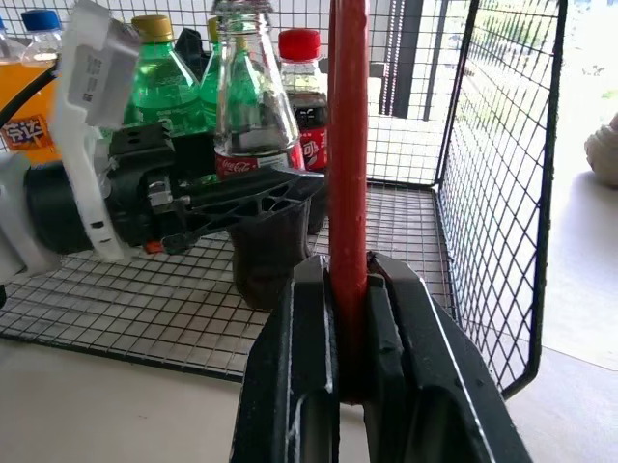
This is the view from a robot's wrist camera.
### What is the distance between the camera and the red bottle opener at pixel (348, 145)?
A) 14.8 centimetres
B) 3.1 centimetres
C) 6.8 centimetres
C

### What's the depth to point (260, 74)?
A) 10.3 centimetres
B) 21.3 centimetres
B

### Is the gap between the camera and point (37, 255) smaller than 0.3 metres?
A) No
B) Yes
B

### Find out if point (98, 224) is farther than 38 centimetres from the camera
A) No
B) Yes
A

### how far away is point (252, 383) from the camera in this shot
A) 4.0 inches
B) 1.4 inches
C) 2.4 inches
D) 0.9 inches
C

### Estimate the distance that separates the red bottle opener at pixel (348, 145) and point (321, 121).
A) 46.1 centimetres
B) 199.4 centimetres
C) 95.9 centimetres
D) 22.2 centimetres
D

